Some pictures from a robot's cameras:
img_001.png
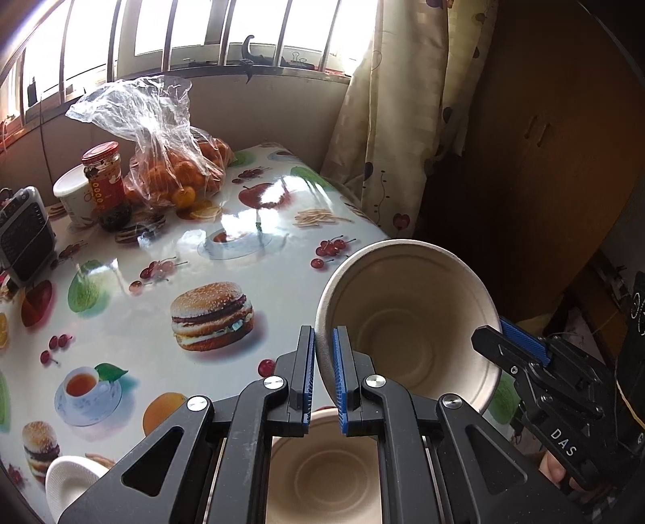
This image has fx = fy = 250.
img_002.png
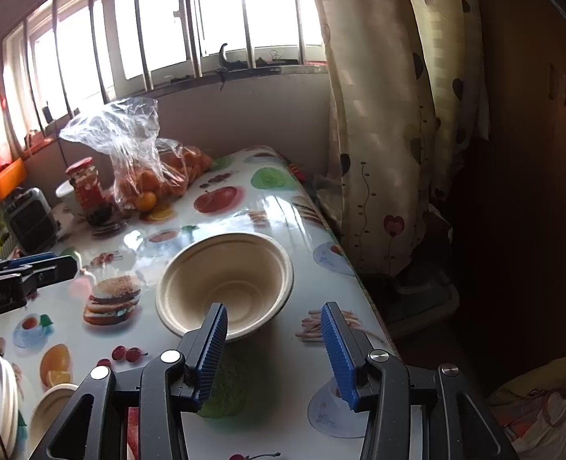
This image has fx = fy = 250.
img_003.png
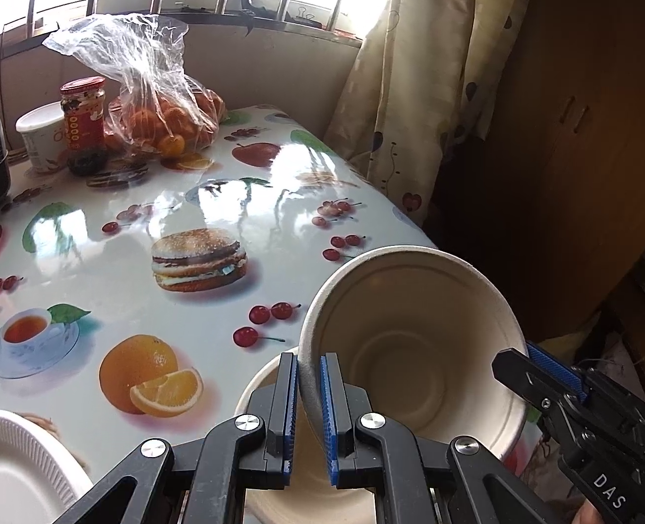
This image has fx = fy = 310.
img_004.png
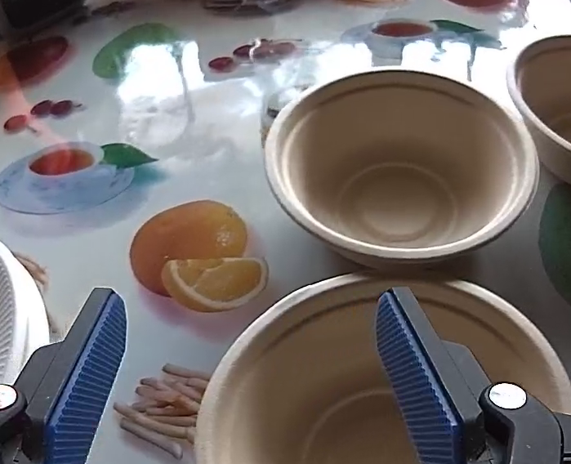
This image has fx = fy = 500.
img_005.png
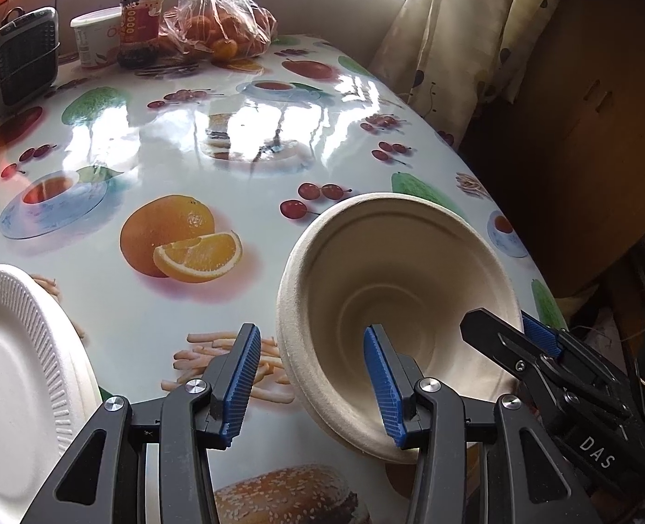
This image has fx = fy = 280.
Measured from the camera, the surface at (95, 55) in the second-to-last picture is forty centimetres away.
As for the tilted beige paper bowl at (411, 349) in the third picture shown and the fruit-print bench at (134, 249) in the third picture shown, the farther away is the fruit-print bench.
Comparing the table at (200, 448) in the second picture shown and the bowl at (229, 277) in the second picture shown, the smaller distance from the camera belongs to the table.
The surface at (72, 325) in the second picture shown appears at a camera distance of twenty-two centimetres.
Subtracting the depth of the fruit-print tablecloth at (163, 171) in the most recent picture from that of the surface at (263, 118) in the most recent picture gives eight centimetres.
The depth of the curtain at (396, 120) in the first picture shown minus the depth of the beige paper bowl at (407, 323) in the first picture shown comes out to twenty-seven centimetres.
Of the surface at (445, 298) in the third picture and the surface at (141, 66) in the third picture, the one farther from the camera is the surface at (141, 66) in the third picture.
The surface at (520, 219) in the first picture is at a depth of sixty-four centimetres.
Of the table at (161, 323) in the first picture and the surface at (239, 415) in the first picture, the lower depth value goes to the surface at (239, 415) in the first picture.
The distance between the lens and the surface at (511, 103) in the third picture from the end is seventy-four centimetres.
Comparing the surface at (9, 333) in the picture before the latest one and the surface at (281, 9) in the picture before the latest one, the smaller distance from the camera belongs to the surface at (9, 333) in the picture before the latest one.
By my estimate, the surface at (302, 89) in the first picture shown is fifty-four centimetres from the camera.
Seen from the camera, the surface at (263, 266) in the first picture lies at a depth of thirty-one centimetres.
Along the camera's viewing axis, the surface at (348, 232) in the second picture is forty-eight centimetres out.
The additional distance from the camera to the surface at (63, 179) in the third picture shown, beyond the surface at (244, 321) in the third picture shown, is six centimetres.
